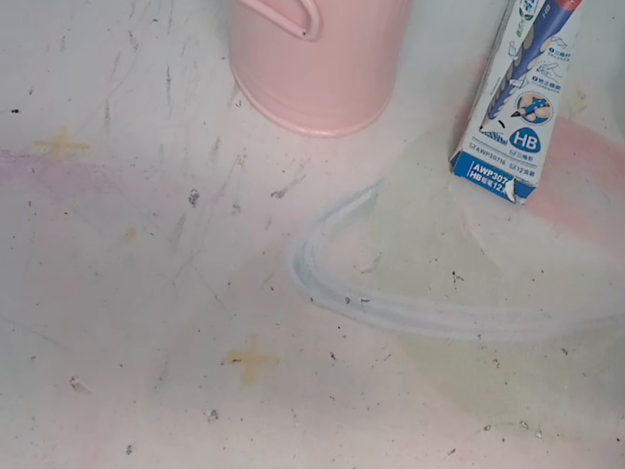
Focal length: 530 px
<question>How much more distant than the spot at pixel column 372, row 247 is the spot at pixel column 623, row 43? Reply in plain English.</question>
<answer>Depth difference is 8.2 centimeters.</answer>
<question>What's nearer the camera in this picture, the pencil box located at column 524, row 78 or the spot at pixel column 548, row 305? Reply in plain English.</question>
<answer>The spot at pixel column 548, row 305 is closest.</answer>
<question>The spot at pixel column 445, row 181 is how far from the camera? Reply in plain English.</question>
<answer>Looks like 31.7 centimeters.</answer>
